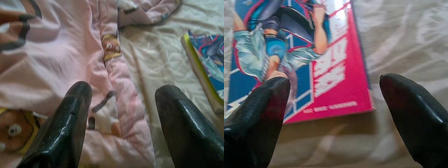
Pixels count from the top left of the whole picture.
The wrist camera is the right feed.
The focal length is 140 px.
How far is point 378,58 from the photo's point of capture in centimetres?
11.8

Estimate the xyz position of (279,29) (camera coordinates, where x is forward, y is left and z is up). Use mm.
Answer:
(150, 61, 57)

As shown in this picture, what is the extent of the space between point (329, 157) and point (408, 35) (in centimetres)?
12.3

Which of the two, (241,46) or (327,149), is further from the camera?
(241,46)

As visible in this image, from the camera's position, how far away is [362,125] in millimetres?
112

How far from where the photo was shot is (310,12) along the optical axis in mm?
146

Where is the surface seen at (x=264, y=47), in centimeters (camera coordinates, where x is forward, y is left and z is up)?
(14.8, 7.7, 3.8)

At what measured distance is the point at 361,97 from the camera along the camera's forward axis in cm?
10.8

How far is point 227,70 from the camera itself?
0.170 m

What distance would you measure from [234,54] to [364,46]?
0.463ft

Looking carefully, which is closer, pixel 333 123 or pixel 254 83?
pixel 333 123

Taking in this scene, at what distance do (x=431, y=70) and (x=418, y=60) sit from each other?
1.1cm

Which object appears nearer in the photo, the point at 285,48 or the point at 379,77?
the point at 379,77

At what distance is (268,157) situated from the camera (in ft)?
0.211

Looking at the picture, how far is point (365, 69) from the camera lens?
0.114 meters

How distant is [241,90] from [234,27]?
83 mm

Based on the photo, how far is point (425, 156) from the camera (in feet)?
0.202

